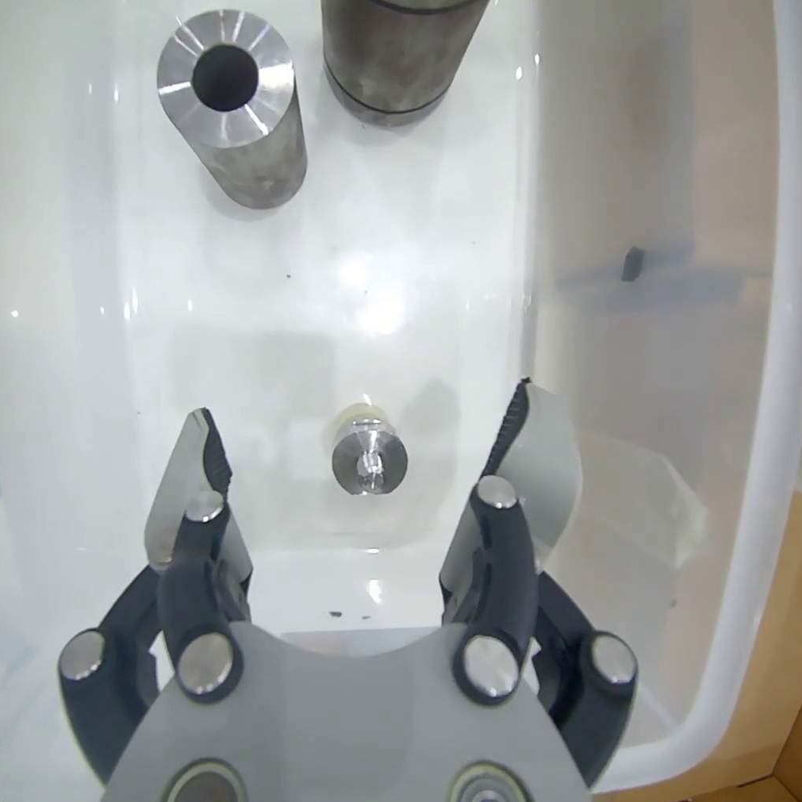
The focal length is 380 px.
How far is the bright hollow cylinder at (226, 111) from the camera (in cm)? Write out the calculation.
Real size ≈ 3.5 cm
Endpoints: (170, 120), (297, 100)
Apparent size = √((297 - 170)² + (120 - 100)²) = 129 px
Depth = focal length × real size / apparent size = 380 × 3.5 / 129 = 10.3 cm
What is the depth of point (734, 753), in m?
0.214
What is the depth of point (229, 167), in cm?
11.4
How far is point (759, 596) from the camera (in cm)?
8.0
